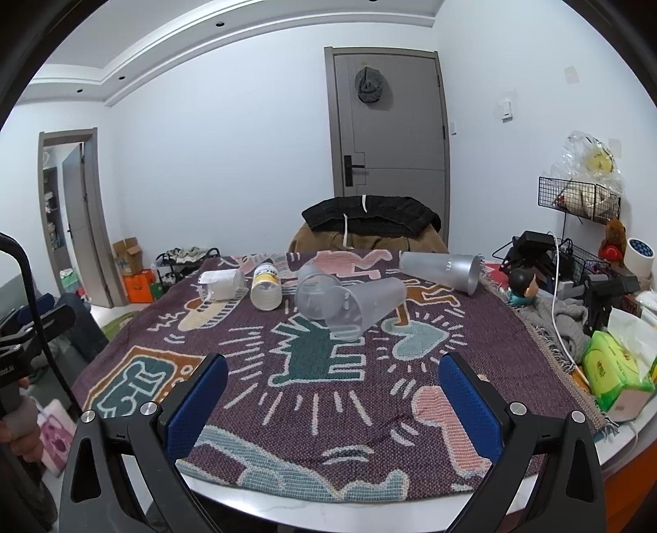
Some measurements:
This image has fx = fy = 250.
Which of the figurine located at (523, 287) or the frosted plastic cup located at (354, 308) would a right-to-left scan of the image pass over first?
the figurine
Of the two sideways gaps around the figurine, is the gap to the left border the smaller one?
no
